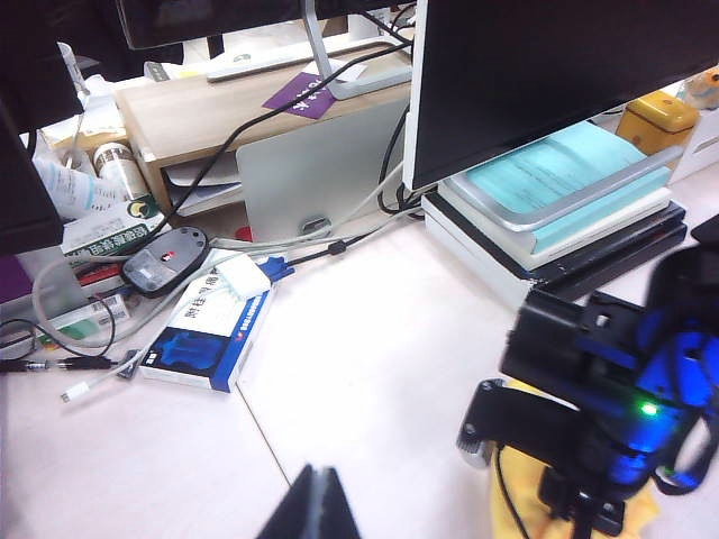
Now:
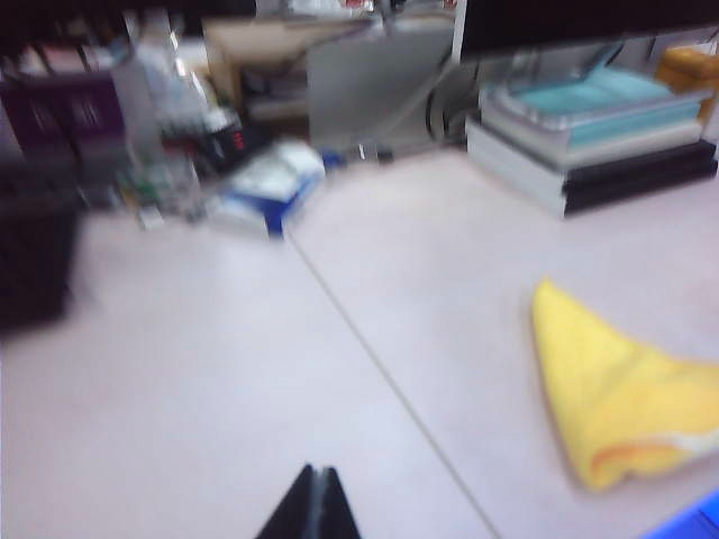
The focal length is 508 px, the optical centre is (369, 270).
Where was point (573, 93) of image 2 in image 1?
[535, 164]
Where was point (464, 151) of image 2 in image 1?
[422, 223]
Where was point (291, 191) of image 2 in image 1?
[234, 323]
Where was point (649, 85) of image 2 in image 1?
[616, 144]
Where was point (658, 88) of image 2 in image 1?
[625, 146]
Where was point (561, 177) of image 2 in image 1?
[527, 283]
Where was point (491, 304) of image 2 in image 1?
[463, 471]
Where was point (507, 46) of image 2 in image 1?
[463, 160]
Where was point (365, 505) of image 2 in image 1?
out of view
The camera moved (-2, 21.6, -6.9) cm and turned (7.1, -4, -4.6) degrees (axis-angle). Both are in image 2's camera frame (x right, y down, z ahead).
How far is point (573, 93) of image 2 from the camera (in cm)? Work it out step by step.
Match in image 1: (535, 164)
Lens distortion: small
Corrected for the turn = (535, 164) rotated by (-7.1, 4, 4.6) degrees = (578, 242)
Parallax in y = 242 - 93 = 149 px
Pixels from centre = 242 - 270 = -28 px
Depth = (focal length * move down - pixels from centre * move ahead) / parallax = (508 * 21.6 - (-28) * (-6.9)) / 149 = (10972.8 - 193.2) / 149 = 10779.6 / 149 = 72.3 cm
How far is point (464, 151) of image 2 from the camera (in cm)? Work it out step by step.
Match in image 1: (422, 223)
Lens distortion: small
Corrected for the turn = (422, 223) rotated by (-7.1, 4, 4.6) degrees = (459, 292)
Parallax in y = 292 - 151 = 141 px
Pixels from centre = 292 - 270 = 22 px
Depth = (focal length * move down - pixels from centre * move ahead) / parallax = (508 * 21.6 - 22 * (-6.9)) / 141 = (10972.8 - (-151.8)) / 141 = 11124.6 / 141 = 78.9 cm
